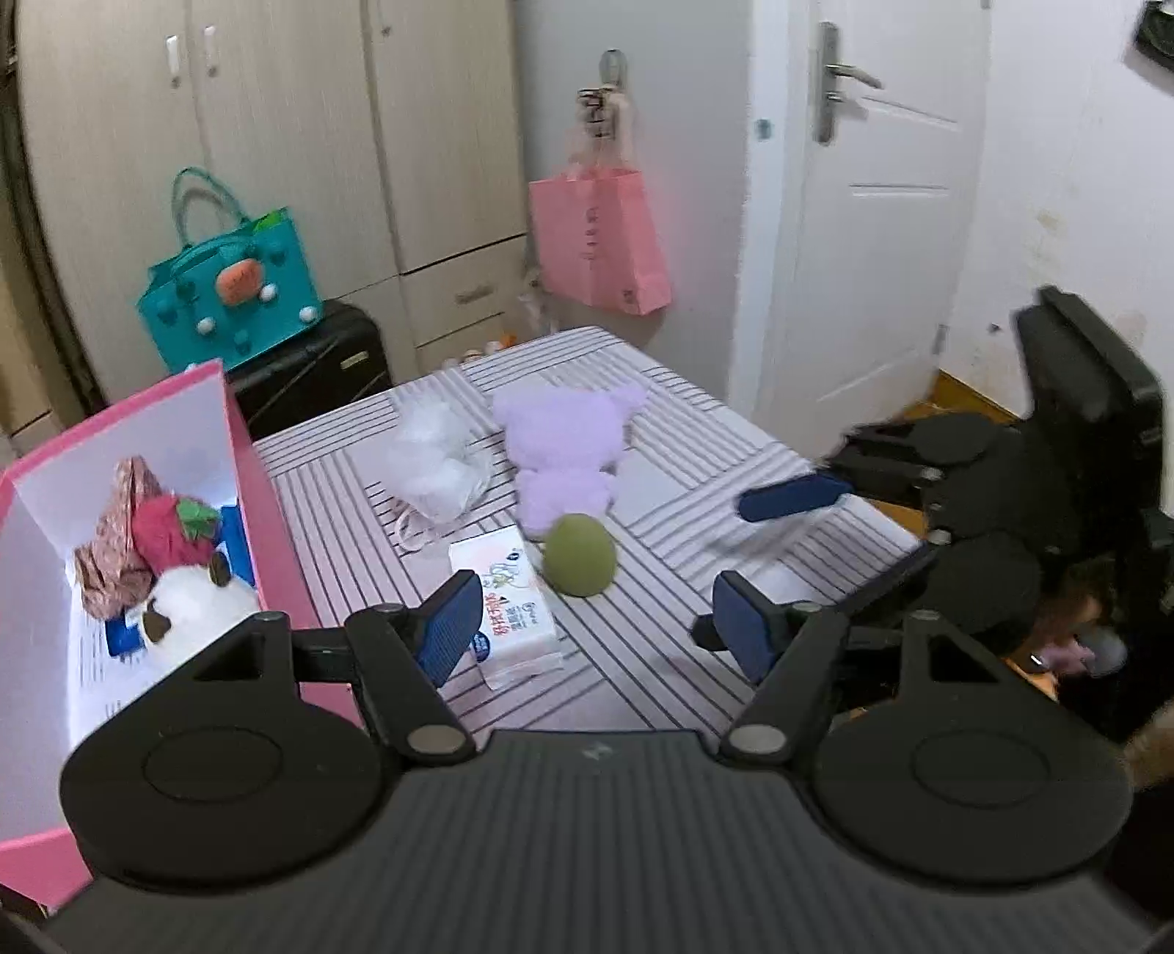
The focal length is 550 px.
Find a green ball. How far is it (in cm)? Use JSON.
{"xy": [580, 555], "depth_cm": 28.3}
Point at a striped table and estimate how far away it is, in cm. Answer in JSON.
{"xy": [683, 456], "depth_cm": 39.1}
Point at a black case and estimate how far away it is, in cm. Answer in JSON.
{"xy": [316, 368], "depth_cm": 86.4}
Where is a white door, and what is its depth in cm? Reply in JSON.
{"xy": [874, 221], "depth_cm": 96.7}
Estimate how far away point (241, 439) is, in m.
0.269
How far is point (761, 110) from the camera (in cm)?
69.0
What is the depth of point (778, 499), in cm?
25.4
